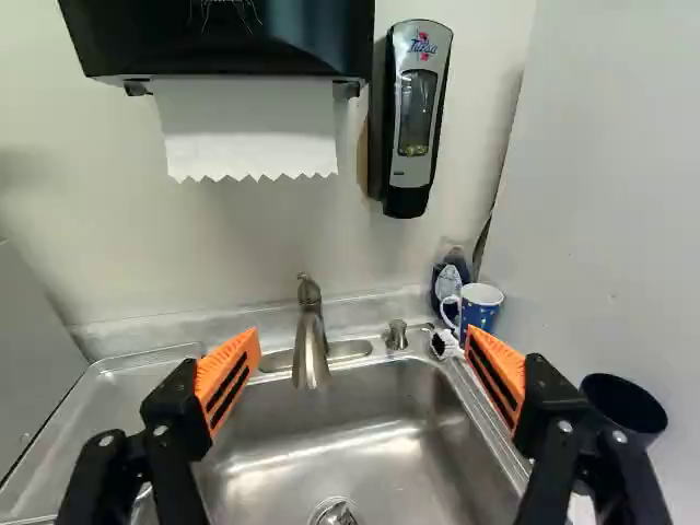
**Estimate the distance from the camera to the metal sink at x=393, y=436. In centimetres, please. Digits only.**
63.4

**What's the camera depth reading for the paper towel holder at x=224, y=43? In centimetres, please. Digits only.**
24.9

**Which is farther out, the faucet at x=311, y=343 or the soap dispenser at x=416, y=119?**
soap dispenser

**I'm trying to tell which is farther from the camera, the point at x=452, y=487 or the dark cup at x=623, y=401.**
point at x=452, y=487

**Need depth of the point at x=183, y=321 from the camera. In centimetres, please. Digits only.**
59.1

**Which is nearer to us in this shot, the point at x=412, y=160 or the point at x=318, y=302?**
point at x=412, y=160

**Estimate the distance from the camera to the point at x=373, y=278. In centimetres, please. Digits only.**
68.1

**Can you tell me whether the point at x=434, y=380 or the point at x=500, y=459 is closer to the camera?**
point at x=500, y=459

